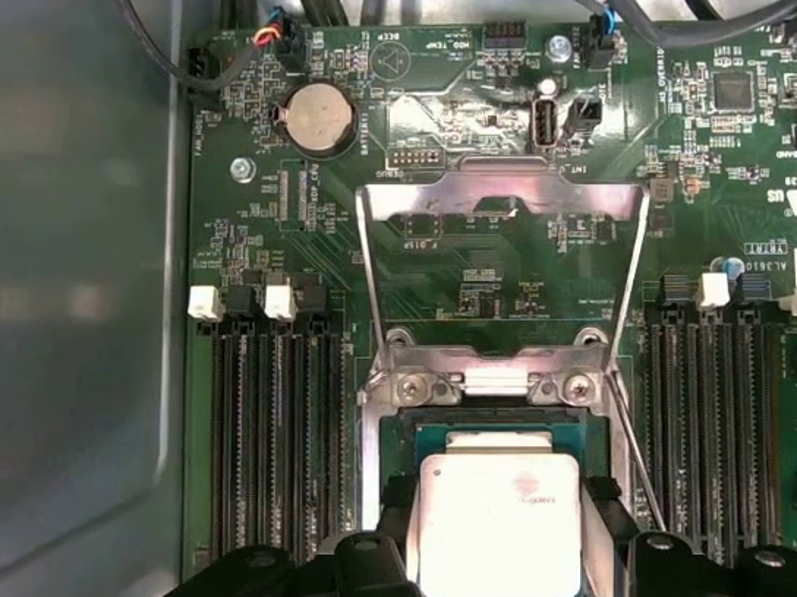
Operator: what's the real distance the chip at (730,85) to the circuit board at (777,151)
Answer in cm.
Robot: The distance of the chip at (730,85) from the circuit board at (777,151) is about 2.4 cm.
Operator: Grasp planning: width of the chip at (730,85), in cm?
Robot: In reality, the chip at (730,85) is 1.1 cm wide.
